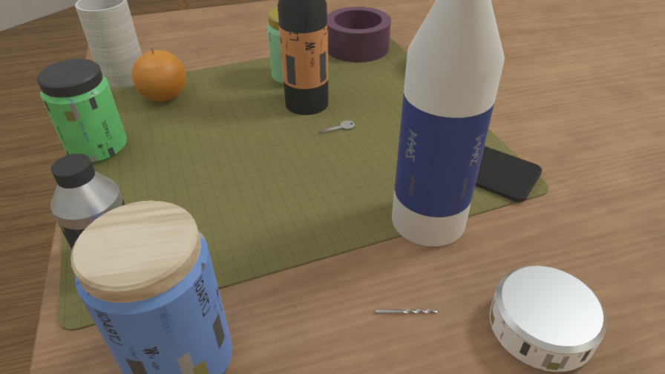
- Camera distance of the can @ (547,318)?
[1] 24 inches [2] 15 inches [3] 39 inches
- 2
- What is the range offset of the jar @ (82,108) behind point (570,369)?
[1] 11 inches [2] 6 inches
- 2
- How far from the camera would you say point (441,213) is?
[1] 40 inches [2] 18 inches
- 2
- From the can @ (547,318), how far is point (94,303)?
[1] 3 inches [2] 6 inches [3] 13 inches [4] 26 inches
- 3
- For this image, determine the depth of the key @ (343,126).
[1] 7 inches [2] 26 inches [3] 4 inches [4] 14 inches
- 2
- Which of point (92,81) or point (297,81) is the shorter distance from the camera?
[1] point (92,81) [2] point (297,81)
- 1
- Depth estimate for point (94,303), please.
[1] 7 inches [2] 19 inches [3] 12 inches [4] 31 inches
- 3
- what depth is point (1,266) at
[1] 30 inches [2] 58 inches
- 2
